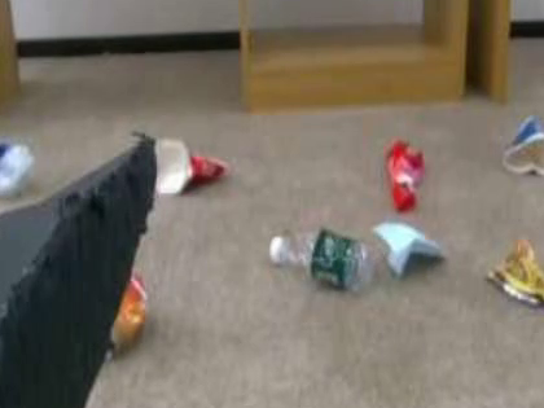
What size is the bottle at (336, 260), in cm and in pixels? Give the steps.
True size ≈ 16.6 cm
Edge pixels: (273, 238), (373, 274)
Size in the image = √((373 − 273)² + (274 − 238)²) = 106 px
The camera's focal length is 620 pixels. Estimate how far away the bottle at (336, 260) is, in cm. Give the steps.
Depth = focal length × true size / size in the image = 620 × 16.6 / 106 = 97.1 cm
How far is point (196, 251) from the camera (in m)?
1.02
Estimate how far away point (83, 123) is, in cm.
153.4
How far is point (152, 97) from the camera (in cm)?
171.1
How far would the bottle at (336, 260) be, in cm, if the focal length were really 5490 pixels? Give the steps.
Depth = focal length × true size / size in the image = 5490 × 16.6 / 106 = 859.8 cm
